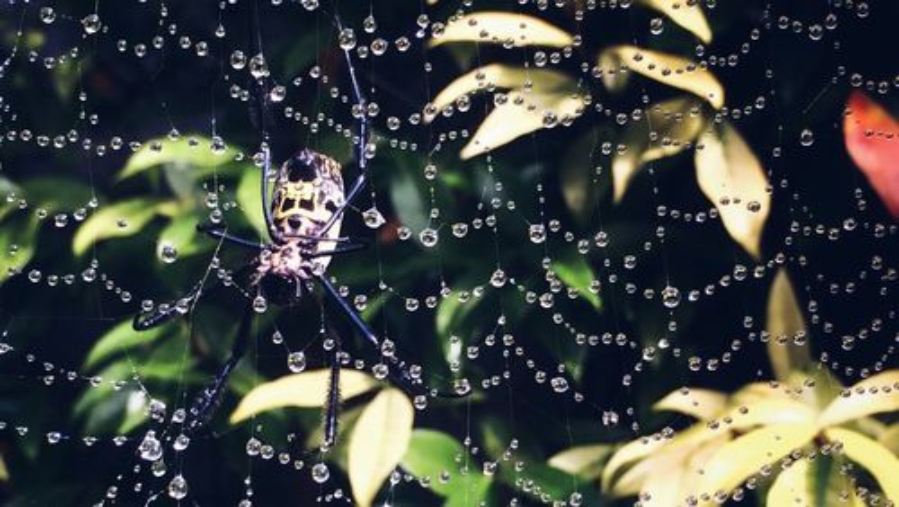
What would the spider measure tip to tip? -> 9.7 cm
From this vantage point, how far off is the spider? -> 35.3 cm
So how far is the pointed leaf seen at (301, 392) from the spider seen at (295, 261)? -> 3.0 cm
